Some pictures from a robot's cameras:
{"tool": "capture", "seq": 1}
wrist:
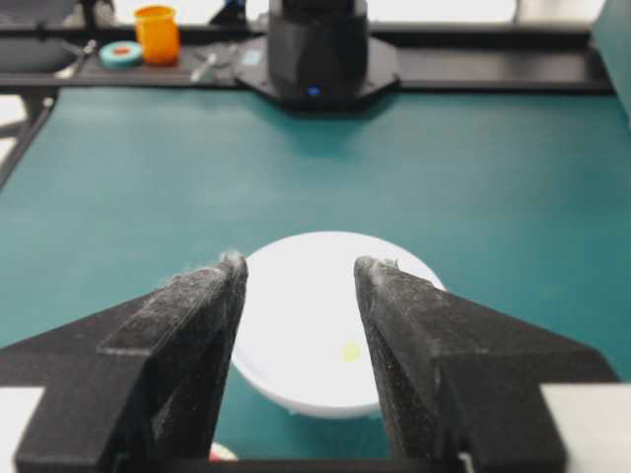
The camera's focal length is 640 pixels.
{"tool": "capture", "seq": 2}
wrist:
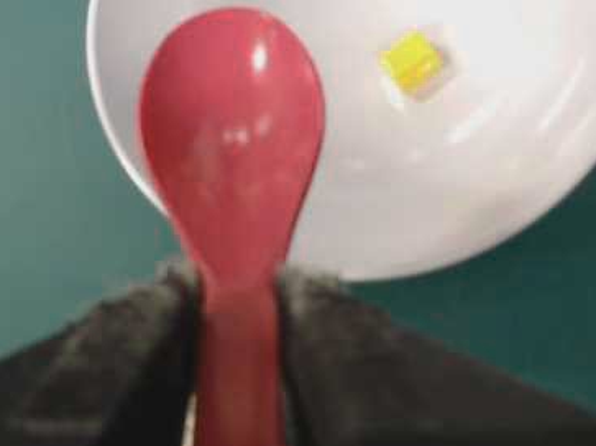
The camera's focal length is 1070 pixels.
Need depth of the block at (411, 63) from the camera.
12.8 inches

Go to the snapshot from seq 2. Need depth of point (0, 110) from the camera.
14.6 inches

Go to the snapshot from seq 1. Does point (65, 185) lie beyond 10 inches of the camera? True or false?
true

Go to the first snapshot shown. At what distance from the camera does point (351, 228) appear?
22.6 inches

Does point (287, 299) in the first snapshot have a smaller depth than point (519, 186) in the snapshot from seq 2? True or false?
false

